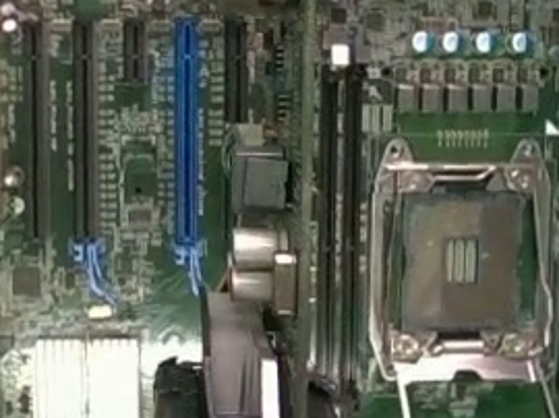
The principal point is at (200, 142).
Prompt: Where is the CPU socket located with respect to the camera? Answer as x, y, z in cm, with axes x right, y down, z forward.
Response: (10.8, 3.7, 34.1)

